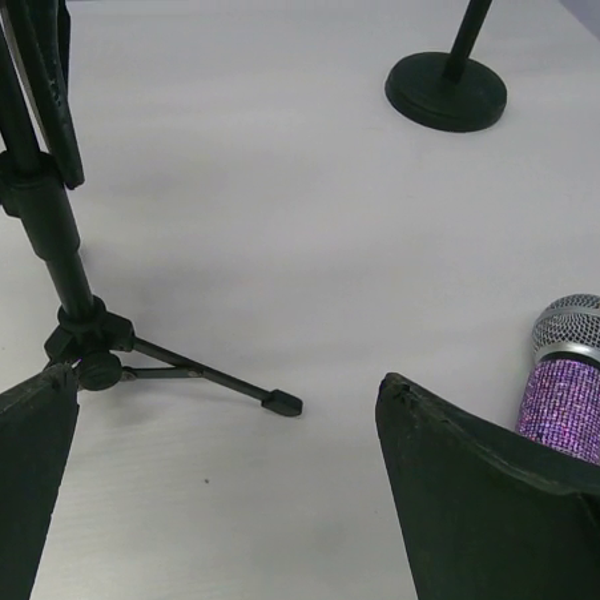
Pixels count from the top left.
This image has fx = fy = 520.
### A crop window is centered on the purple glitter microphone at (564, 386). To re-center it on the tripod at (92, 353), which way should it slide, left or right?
left

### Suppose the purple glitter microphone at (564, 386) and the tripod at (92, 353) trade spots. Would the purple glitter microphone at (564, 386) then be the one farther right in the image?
no

